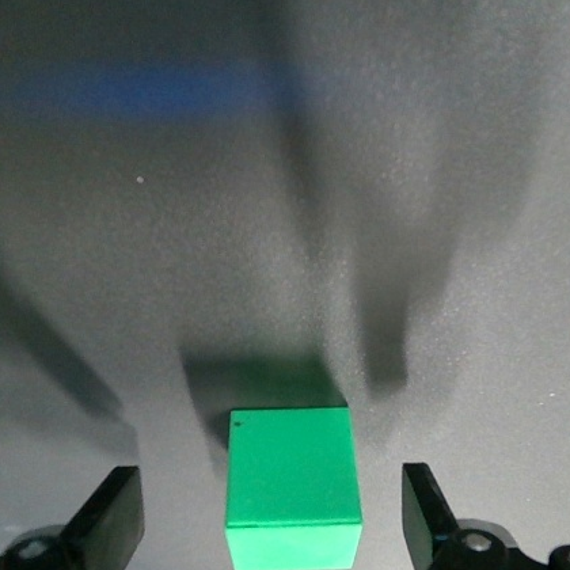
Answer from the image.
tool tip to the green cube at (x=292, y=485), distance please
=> 3.1 centimetres.
